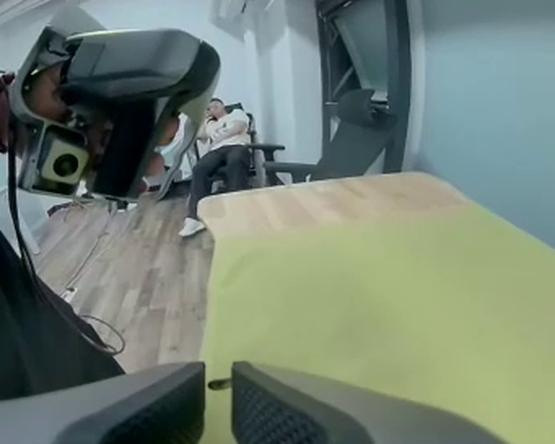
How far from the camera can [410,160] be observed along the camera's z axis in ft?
4.442

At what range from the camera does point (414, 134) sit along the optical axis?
4.226ft

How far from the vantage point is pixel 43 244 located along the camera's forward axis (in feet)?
5.543

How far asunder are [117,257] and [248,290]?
1653 mm

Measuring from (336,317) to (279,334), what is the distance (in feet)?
0.258

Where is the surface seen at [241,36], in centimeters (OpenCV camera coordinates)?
(-29.4, -210.0, 242.8)

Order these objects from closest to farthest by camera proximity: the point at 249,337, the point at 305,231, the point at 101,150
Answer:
the point at 101,150 < the point at 249,337 < the point at 305,231

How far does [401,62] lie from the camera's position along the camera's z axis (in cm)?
114.4

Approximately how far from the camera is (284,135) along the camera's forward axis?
236.8cm

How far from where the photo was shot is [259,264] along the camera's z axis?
0.406 m

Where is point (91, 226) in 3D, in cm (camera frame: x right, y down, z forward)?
(-181.8, 2.2, 197.0)

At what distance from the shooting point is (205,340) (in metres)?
0.268

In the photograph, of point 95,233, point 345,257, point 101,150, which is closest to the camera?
point 101,150

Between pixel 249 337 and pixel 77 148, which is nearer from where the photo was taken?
pixel 77 148

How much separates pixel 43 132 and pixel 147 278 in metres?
1.474

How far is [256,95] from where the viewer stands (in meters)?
2.503

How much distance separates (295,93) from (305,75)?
0.168 meters

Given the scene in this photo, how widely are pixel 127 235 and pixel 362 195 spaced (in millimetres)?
1908

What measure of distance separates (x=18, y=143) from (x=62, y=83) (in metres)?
0.066

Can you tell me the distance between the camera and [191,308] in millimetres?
1186

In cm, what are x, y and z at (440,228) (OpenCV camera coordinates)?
(35.8, 0.9, 51.9)

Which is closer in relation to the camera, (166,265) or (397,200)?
(397,200)
